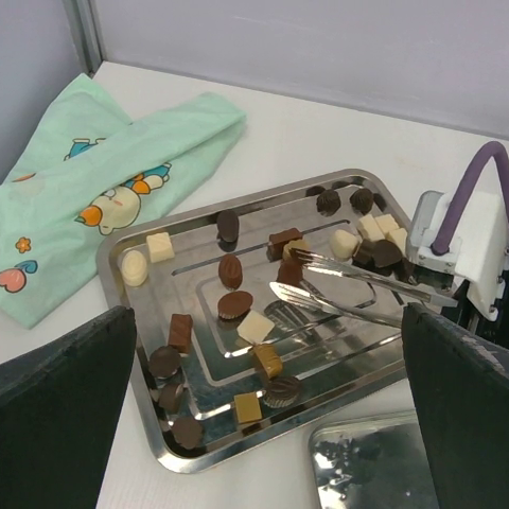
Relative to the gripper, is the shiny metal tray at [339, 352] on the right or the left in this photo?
right
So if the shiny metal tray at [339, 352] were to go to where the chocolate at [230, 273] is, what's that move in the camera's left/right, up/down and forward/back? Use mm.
left: 110 mm, then up: 78 mm, then forward: 22 mm
